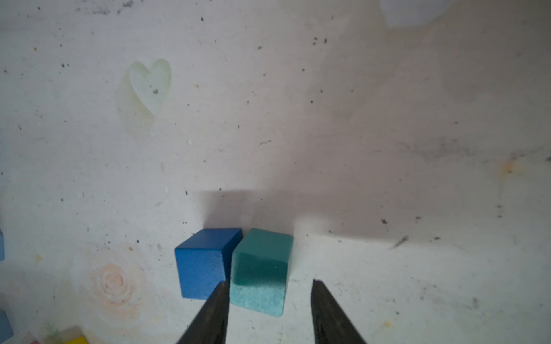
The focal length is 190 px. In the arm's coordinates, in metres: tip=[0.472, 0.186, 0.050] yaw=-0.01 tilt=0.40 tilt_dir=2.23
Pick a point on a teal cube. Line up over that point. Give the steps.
Teal cube: pixel (262, 268)
Where the gripper would land: (269, 287)
Offset right in the picture ~ -0.004 m
Offset up in the picture ~ 0.009 m
Picture right, in the arm's axes = (cos(yaw), sin(yaw)) = (cos(-0.01), sin(-0.01)) = (1.000, -0.010)
Picture up, in the arm's axes = (-sin(yaw), cos(yaw)) = (0.010, 1.000)
Move = offset right * picture right + offset up * picture up = -0.004 * (1.000, -0.010) + 0.009 * (0.010, 1.000) = (-0.004, 0.009) m
Goal = tip + move = (0.472, 0.186) + (-0.004, 0.009) = (0.468, 0.195) m
Distance to move = sqrt((-0.004)**2 + 0.009**2) = 0.010 m
Lined up before moving (within 0.02 m)? 0.010 < 0.02, so yes
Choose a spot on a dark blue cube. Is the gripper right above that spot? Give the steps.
Dark blue cube: pixel (202, 261)
Where the gripper would land: (269, 287)
Offset right in the picture ~ -0.038 m
Offset up in the picture ~ 0.007 m
Picture right, in the arm's axes = (cos(yaw), sin(yaw)) = (cos(-0.01), sin(-0.01)) = (1.000, -0.010)
Picture up, in the arm's axes = (-sin(yaw), cos(yaw)) = (0.010, 1.000)
Move = offset right * picture right + offset up * picture up = -0.038 * (1.000, -0.010) + 0.007 * (0.010, 1.000) = (-0.038, 0.007) m
Goal = tip + move = (0.472, 0.186) + (-0.038, 0.007) = (0.434, 0.193) m
Distance to move = sqrt((-0.038)**2 + 0.007**2) = 0.039 m
Lined up (within 0.02 m)? 0.039 >= 0.02, so no
